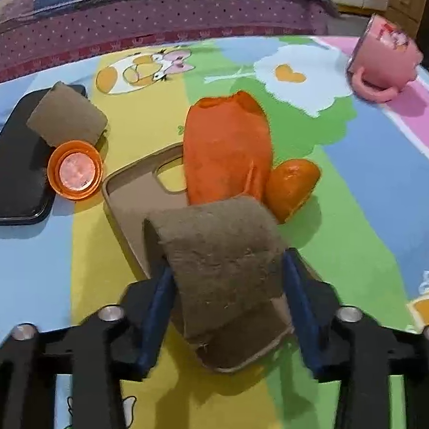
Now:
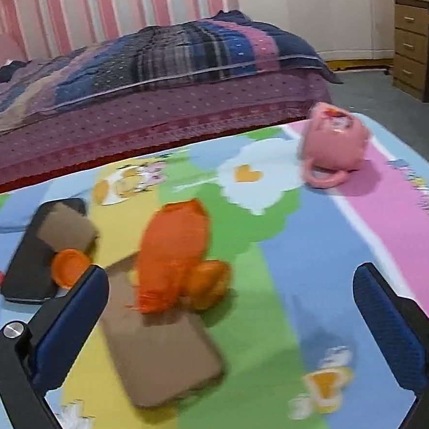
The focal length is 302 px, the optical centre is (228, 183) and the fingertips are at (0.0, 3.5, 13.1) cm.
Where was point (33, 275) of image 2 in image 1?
[16, 184]
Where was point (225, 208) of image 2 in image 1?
[276, 104]
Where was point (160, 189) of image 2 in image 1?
[186, 79]
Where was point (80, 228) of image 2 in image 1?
[87, 114]
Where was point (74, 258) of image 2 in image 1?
[79, 154]
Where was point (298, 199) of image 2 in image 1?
[352, 107]
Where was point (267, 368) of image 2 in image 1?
[370, 296]
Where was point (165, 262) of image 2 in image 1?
[226, 159]
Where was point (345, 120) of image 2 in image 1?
[402, 37]
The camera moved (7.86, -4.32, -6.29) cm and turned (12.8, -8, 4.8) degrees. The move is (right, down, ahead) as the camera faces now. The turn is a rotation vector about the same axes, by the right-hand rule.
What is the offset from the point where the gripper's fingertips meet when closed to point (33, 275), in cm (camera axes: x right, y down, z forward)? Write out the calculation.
Same point in image 1: (16, 184)
Lens distortion: too large to triangulate
Estimated depth ≈ 25.8 cm
Right of the camera ≈ -20.6 cm
Down from the camera ≈ 9.7 cm
From the fingertips = (right, down, depth) - fingertips = (-20.6, 9.7, 25.8) - (0.0, 3.5, 13.1) = (-20.6, 6.2, 12.7) cm
Is that point where the fingertips would close? no
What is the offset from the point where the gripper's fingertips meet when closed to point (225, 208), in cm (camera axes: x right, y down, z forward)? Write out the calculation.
Same point in image 1: (276, 104)
Lens distortion: small
Corrected for the turn = (276, 104) rotated by (-12.8, 8, -4.8) degrees = (314, 166)
Parallax in x = 314 - 225 = 89 px
Pixels from centre = 314 - 228 = 86 px
Depth = (focal length × move right - pixels from centre × move ahead) / parallax = (302 × 7.86 - 86 × (-6.29)) / 89 = (2373.72 - (-540.94)) / 89 = 2914.66 / 89 = 32.7 cm
Right of the camera = (x - centre x) × depth / focal length = (225 - 228) × 32.7 / 302 = -0.3 cm
Down from the camera = (y - centre y) × depth / focal length = (208 - 183) × 32.7 / 302 = 2.7 cm
From the fingertips = (right, down, depth) - fingertips = (-0.3, 2.7, 32.7) - (0.0, 3.5, 13.1) = (-0.3, -0.8, 19.6) cm
Is that point where the fingertips would close? no
